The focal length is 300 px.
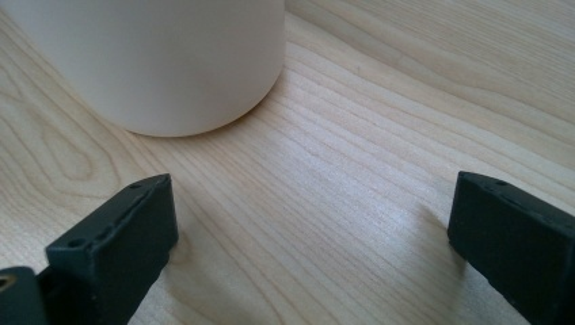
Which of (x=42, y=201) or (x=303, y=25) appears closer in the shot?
(x=42, y=201)

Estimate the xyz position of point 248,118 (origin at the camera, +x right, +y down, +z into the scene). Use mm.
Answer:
(-15, -18, 119)

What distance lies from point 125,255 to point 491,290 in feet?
0.334

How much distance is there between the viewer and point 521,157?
0.111m

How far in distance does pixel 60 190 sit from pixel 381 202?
11.3 cm

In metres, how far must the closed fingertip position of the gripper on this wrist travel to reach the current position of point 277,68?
0.045

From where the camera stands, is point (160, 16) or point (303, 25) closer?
point (160, 16)

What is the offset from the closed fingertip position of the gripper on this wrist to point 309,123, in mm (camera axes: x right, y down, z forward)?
(0, -22, 5)

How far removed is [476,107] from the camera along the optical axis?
121mm

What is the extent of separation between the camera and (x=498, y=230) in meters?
0.067

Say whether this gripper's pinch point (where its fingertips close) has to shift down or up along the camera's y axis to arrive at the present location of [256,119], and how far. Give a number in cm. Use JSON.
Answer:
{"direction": "up", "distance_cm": 2.4}

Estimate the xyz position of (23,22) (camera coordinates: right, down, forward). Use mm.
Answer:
(-58, -31, 64)

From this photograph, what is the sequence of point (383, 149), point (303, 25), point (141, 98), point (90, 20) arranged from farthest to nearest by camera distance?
point (303, 25), point (383, 149), point (141, 98), point (90, 20)

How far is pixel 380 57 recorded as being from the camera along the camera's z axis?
13.5 cm

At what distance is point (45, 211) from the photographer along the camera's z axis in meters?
0.100

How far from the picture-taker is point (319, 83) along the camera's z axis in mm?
127

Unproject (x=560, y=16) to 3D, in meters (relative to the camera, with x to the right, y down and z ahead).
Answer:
(0.137, -0.073, 0.147)

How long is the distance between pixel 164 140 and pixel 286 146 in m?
0.047

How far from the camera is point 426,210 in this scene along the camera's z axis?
101mm

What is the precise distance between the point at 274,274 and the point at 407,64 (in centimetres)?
10.7

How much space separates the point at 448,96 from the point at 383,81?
2.8cm

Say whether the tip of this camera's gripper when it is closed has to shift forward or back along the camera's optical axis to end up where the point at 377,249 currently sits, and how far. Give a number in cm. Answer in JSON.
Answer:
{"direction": "back", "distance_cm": 1.8}

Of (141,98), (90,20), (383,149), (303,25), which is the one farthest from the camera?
(303,25)

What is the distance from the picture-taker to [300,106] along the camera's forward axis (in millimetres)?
122

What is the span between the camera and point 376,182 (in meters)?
0.106

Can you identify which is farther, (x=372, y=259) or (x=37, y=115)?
(x=37, y=115)
